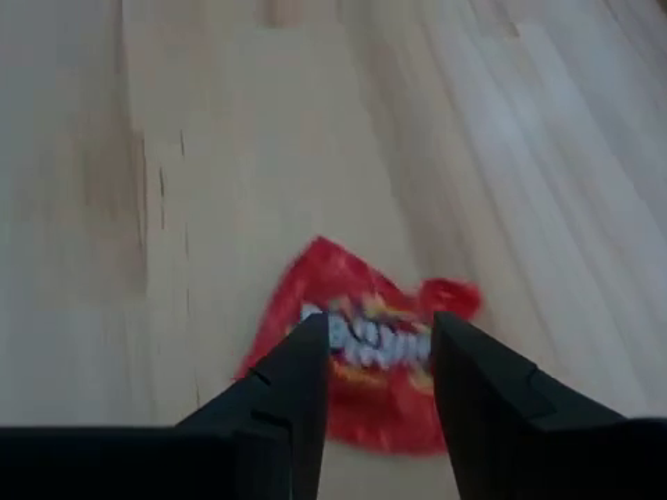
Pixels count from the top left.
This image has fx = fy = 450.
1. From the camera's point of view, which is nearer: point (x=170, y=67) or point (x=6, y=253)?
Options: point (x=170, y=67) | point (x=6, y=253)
point (x=6, y=253)
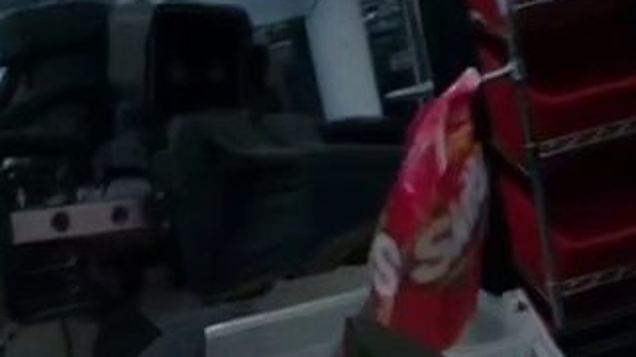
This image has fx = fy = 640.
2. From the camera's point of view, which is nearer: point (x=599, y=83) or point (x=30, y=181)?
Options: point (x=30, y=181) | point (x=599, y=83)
point (x=30, y=181)
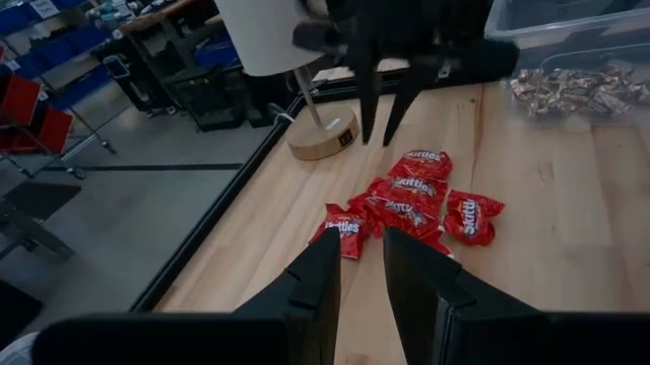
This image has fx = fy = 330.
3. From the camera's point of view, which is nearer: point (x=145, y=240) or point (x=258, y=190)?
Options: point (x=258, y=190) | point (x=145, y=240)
point (x=258, y=190)
